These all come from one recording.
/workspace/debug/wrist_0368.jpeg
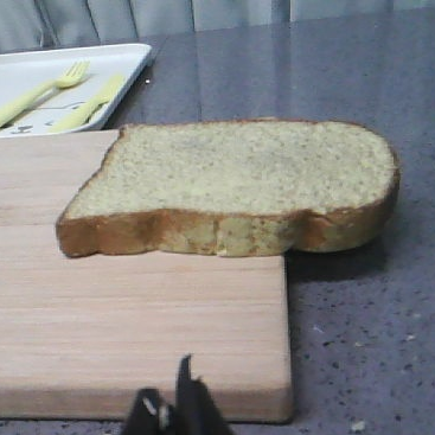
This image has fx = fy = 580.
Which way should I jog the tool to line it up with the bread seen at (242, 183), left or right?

Right.

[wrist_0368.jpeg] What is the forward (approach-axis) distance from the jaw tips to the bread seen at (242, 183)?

6.3 inches.

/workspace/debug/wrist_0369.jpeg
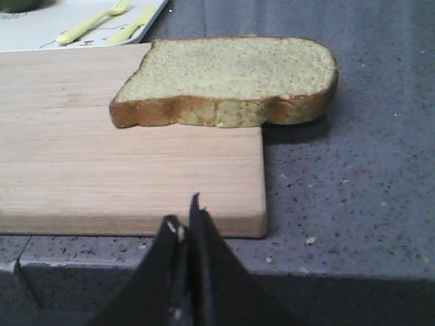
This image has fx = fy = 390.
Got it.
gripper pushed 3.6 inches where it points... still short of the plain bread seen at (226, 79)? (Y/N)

Y.

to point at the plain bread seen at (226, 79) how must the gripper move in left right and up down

1.1 inches right, 0.6 inches up.

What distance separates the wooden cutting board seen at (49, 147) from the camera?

9.8 inches.

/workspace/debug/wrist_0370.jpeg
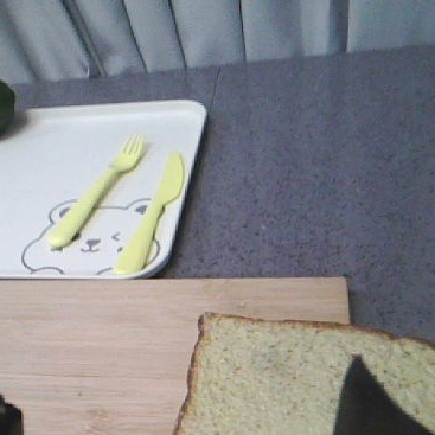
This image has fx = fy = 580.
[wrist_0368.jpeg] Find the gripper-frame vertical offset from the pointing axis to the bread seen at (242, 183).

0.6 inches up.

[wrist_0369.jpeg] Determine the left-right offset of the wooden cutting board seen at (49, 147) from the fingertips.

3.4 inches left.

